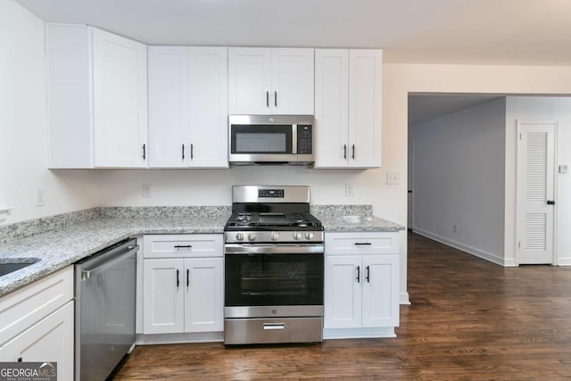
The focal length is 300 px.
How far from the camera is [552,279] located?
12.2ft

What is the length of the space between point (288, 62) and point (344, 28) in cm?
53

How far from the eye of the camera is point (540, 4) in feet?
6.23

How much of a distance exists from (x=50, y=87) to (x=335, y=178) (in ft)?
7.90

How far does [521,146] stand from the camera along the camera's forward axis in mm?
4227

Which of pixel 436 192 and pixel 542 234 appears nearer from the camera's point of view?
pixel 542 234

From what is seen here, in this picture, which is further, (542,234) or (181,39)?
(542,234)

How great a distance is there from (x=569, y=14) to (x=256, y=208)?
273 centimetres

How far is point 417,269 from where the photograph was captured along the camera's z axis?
410cm

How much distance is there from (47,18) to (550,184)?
5993mm

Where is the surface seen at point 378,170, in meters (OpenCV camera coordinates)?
(0.93, -0.20, 2.94)

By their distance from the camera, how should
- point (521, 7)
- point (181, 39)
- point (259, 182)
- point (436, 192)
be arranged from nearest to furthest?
point (521, 7)
point (181, 39)
point (259, 182)
point (436, 192)

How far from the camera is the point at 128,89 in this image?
2355mm

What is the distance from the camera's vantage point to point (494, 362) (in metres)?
2.06

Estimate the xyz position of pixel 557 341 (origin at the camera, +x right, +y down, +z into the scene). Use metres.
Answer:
(2.14, 1.19, 2.33)

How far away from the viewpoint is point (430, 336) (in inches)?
94.0

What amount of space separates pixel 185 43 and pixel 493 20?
2355 mm

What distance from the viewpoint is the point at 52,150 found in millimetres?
2152

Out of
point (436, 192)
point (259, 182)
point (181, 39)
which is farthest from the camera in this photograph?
point (436, 192)

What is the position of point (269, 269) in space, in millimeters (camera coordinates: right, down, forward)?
(-117, 591, 2223)

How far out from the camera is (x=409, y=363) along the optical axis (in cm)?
205

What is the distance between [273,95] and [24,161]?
1.83 meters

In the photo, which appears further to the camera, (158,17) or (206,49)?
(206,49)
